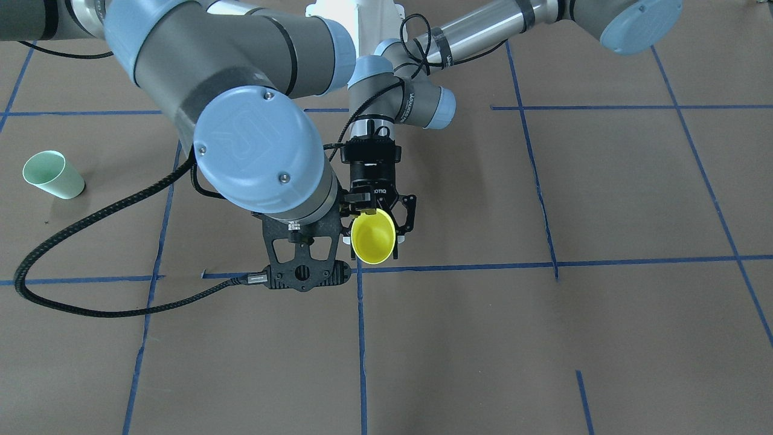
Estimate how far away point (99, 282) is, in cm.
80.4
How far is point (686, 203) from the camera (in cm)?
92.8
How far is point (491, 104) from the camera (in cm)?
102.1
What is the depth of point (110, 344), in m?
0.76
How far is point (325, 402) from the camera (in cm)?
73.3
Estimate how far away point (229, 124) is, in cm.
25.5
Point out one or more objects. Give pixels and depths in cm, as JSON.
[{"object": "green plastic cup", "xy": [51, 170], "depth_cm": 84.2}]
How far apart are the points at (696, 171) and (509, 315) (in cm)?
58.5
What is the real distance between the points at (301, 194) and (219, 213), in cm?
66.0
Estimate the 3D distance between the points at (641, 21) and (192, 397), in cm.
98.1
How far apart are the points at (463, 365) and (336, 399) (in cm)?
23.7
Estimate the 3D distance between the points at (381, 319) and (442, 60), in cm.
51.0
